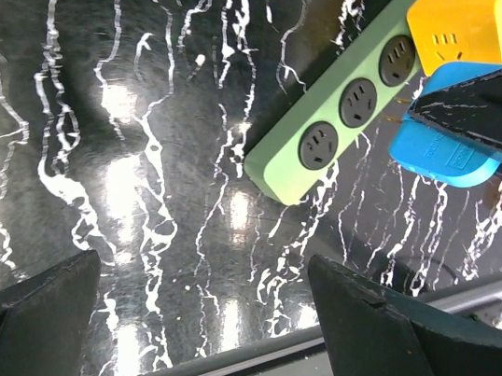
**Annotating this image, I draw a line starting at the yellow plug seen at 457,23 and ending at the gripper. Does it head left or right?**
left

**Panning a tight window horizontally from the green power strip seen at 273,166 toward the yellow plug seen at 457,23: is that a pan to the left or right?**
right

